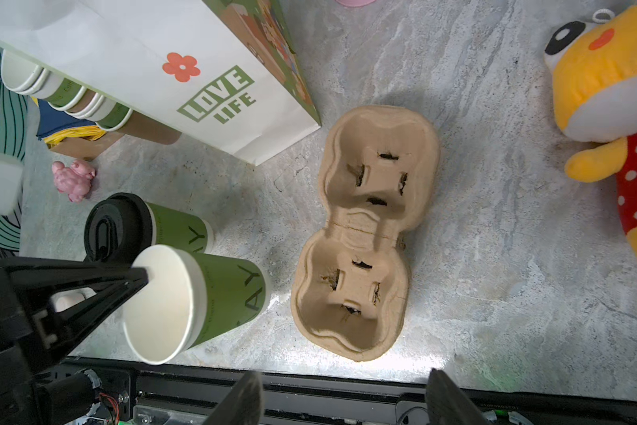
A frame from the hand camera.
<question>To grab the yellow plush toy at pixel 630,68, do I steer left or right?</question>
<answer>right</answer>
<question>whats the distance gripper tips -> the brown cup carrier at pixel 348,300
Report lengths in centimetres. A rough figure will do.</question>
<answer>19</answer>
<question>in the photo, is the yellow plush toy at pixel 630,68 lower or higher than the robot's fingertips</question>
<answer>higher</answer>
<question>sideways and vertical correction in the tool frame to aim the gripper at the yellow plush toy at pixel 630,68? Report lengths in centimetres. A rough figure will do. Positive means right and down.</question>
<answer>[21, -10]</answer>
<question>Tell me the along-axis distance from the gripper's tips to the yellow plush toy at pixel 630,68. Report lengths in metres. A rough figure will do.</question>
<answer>0.15</answer>
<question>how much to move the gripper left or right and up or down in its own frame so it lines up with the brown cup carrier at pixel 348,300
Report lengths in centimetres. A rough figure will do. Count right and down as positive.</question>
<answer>[1, 10]</answer>
